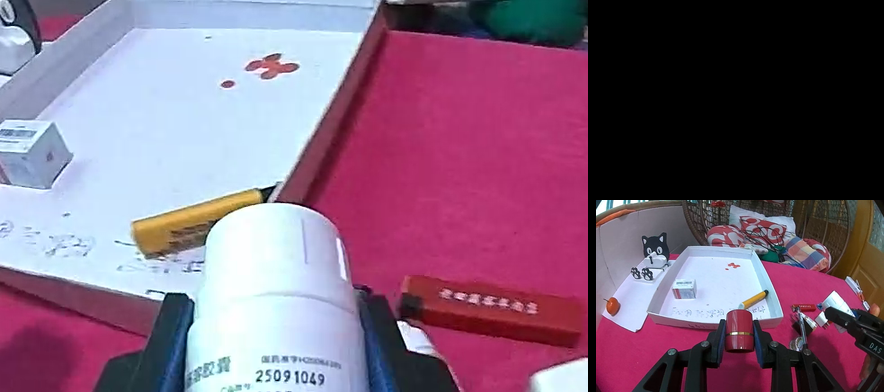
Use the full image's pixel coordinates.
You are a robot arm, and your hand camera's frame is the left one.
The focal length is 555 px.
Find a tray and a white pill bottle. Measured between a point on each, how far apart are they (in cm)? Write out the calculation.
Tray: at (347, 82), depth ≈ 32.4 cm
White pill bottle: at (275, 365), depth ≈ 8.5 cm
Difference across the image ≈ 9.1 cm
Depth difference = 32.4 - 8.5 = 23.9 cm
Straight-line distance = √(difference across the image² + depth difference²) = √(9.1² + 23.9²) = 25.6 cm
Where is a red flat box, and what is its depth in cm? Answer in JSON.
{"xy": [491, 309], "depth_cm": 20.8}
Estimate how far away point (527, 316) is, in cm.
20.1
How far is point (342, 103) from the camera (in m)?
0.322
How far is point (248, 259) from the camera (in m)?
0.103
